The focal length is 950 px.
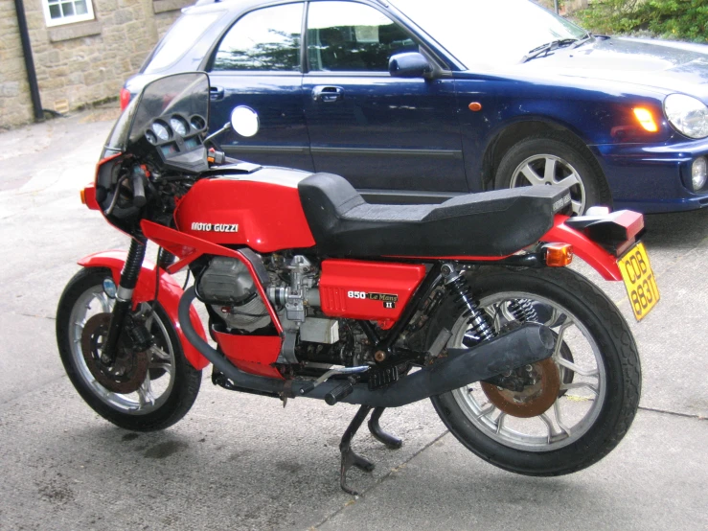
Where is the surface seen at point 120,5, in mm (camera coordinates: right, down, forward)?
(-3912, -4353, 15859)

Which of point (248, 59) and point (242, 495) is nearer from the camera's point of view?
point (242, 495)

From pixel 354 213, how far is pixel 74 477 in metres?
1.66

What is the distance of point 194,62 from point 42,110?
8472 mm

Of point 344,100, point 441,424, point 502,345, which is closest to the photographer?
point 502,345

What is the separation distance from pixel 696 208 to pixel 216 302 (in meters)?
3.44

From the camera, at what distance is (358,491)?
3.60 metres

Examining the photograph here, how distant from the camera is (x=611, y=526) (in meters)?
3.21

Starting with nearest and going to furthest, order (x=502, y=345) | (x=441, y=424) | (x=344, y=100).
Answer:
(x=502, y=345)
(x=441, y=424)
(x=344, y=100)

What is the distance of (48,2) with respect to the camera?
1495 cm

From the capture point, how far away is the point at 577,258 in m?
6.09

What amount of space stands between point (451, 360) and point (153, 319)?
4.61 ft

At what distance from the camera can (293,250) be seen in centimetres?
355

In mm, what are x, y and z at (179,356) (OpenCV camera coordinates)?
(-738, 383, 4012)

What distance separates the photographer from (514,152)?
6250 mm

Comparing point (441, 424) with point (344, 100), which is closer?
point (441, 424)

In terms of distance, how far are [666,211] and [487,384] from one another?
2.88m

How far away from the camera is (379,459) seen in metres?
3.82

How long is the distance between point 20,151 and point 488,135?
27.8ft

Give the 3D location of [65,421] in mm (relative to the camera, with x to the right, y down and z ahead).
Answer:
(-1374, 742, 4516)

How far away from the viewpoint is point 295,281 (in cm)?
352

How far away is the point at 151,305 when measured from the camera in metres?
4.01
